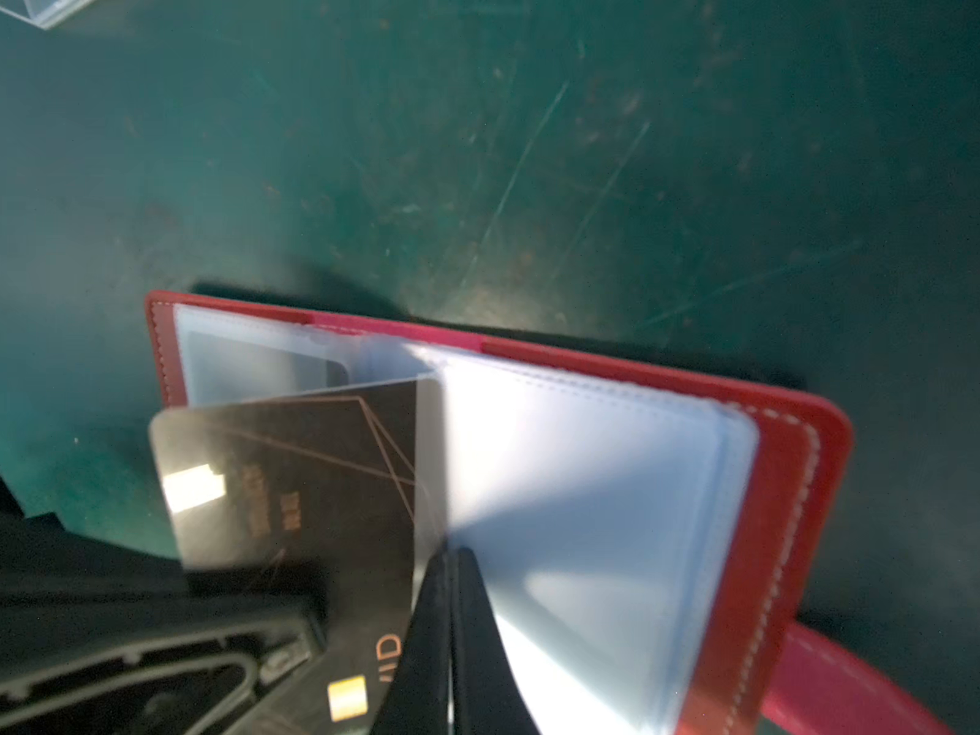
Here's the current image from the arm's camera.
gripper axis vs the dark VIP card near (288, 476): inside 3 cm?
Nope.

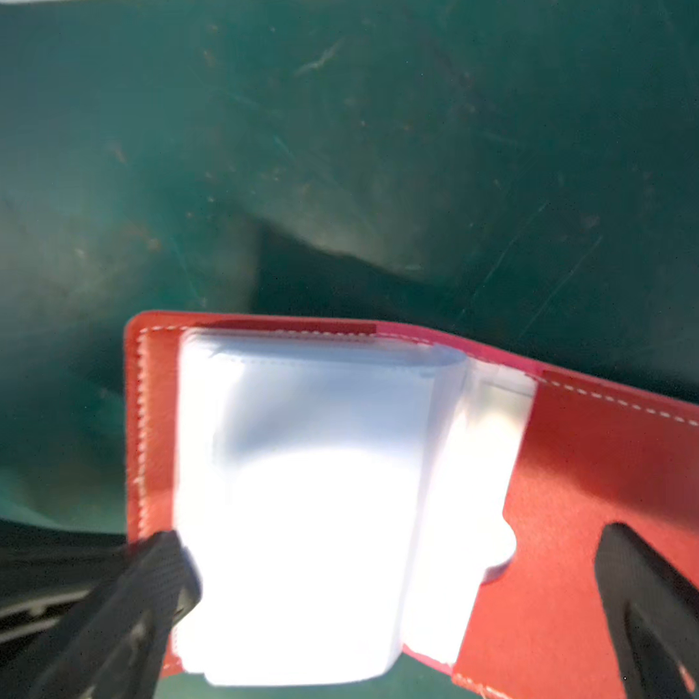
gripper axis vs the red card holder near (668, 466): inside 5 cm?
Nope.

